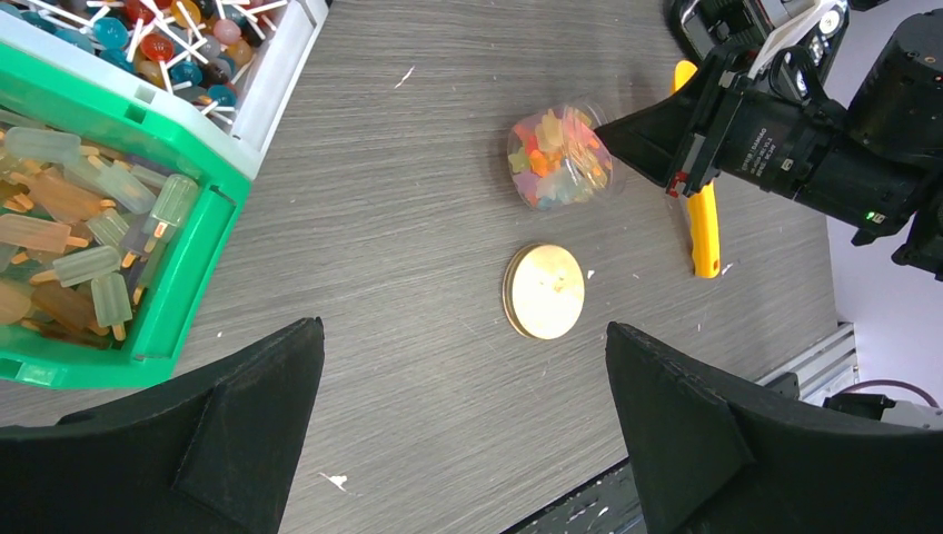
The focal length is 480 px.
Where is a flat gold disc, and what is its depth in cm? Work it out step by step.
Pixel: (543, 290)
Opposite edges: (543, 244), (543, 339)
Span in the image = 339 - 244 = 95 px
Physical span ~ 8.2 cm
Depth = focal length * physical span / span in the image = 480 * 8.2 / 95 = 41.4 cm
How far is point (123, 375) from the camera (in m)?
0.22
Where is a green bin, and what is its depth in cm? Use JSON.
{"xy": [206, 217], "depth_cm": 25.1}
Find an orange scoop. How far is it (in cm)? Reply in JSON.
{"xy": [701, 228], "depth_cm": 50.8}
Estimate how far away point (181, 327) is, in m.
0.25
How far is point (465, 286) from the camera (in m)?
0.38
